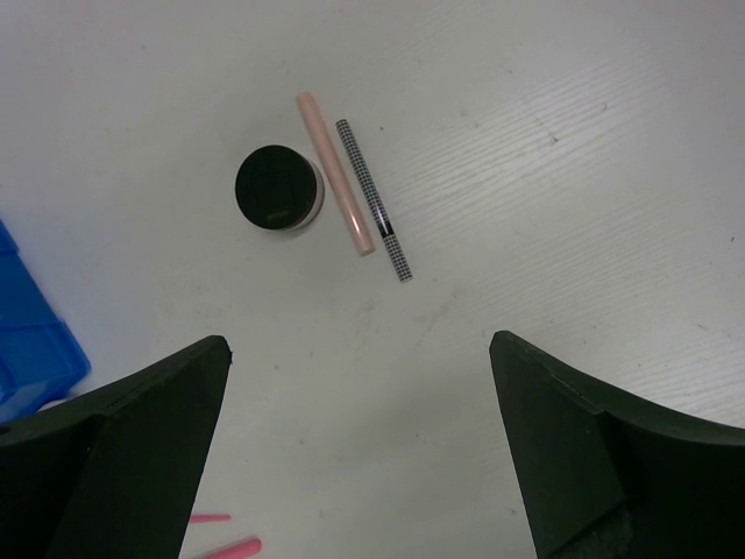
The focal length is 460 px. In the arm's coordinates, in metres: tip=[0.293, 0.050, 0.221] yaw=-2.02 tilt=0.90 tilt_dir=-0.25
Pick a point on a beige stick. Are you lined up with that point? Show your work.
Beige stick: pixel (309, 107)
Where the gripper would land if lowered vertically: (433, 309)
Gap right in the image ≈ -0.090 m
Gap up in the image ≈ 0.153 m
Image right, in the arm's axes = (cos(yaw), sin(yaw)) = (cos(-2.02), sin(-2.02)) = (-0.434, -0.901)
Image up, in the arm's axes = (-sin(yaw), cos(yaw)) = (0.901, -0.434)
Move = gap right · image right + gap up · image up = -0.090 · (-0.434, -0.901) + 0.153 · (0.901, -0.434) = (0.177, 0.015) m
New position = tip + move = (0.293, 0.050) + (0.177, 0.015) = (0.470, 0.065) m
Length of the move = √(0.177² + 0.015²) = 0.178 m
Lined up (within 0.02 m)? 0.178 ≥ 0.02, so no
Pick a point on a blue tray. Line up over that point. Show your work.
Blue tray: pixel (42, 360)
Where the gripper would land if lowered vertically: (433, 309)
Gap right in the image ≈ -0.314 m
Gap up in the image ≈ -0.040 m
Image right, in the arm's axes = (cos(yaw), sin(yaw)) = (cos(-2.02), sin(-2.02)) = (-0.434, -0.901)
Image up, in the arm's axes = (-sin(yaw), cos(yaw)) = (0.901, -0.434)
Move = gap right · image right + gap up · image up = -0.314 · (-0.434, -0.901) + (-0.040) · (0.901, -0.434) = (0.100, 0.300) m
New position = tip + move = (0.293, 0.050) + (0.100, 0.300) = (0.393, 0.350) m
Length of the move = √(0.100² + 0.300²) = 0.316 m
Lined up before moving (within 0.02 m)? 0.316 ≥ 0.02, so no
